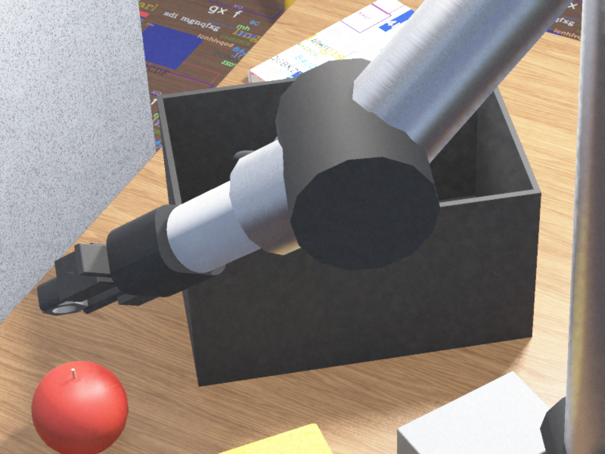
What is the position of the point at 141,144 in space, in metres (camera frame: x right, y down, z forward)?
(-0.210, -0.107, 2.380)

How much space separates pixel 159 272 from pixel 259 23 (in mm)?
2083

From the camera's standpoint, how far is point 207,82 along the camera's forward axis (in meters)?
3.01

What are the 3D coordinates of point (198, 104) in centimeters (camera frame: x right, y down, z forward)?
(-9.3, -11.0, 163.7)

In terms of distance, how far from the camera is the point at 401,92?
97.4 centimetres

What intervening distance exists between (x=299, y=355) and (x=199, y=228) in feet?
1.78

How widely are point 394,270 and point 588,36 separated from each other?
501mm

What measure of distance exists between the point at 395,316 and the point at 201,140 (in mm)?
248

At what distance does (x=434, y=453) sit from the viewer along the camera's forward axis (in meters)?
1.47

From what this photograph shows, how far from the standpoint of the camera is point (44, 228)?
7.280 feet

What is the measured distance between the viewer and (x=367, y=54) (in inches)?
75.61

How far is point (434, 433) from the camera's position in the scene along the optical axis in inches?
58.34

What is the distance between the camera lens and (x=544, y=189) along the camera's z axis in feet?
5.81

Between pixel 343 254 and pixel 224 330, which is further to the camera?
pixel 224 330

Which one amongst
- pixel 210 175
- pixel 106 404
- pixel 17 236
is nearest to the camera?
pixel 106 404

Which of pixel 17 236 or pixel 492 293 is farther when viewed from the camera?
pixel 17 236

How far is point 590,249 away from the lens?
117.1 cm

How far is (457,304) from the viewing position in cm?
158.0

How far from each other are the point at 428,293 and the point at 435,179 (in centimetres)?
20.6

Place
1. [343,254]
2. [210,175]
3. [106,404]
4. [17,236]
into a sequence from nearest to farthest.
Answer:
[343,254] < [106,404] < [210,175] < [17,236]

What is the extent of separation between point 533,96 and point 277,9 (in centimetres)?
132.9

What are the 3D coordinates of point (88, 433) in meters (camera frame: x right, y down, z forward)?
(-0.176, 0.170, 1.494)

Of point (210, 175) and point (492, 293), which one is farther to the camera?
point (210, 175)
